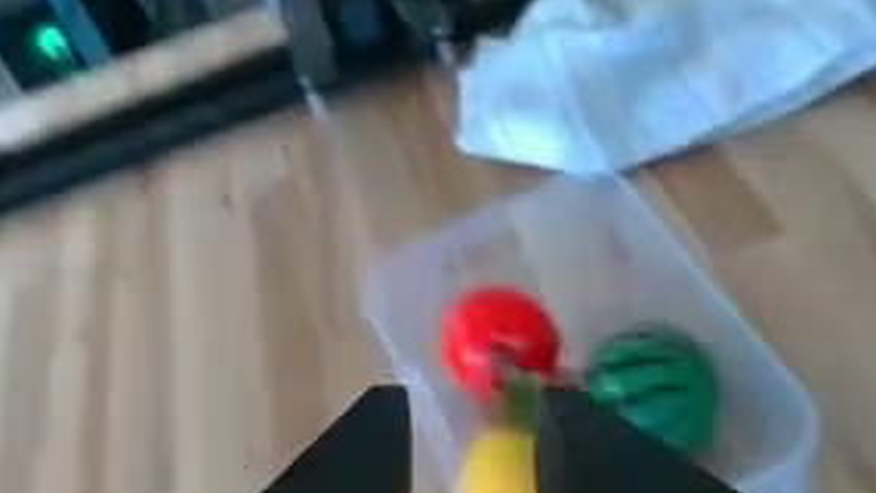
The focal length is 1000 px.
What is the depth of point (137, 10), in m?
1.95
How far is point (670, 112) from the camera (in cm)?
61.3
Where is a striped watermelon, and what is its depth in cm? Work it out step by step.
Location: (649, 380)
Edge pixels: (601, 346), (718, 414)
Span in pixels = √((718 - 601)² + (414 - 346)²) = 135 px
Actual span ≈ 5.7 cm
Distance = focal length · actual span / span in pixels = 1000 · 5.7 / 135 = 42.2 cm
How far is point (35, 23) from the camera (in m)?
2.17
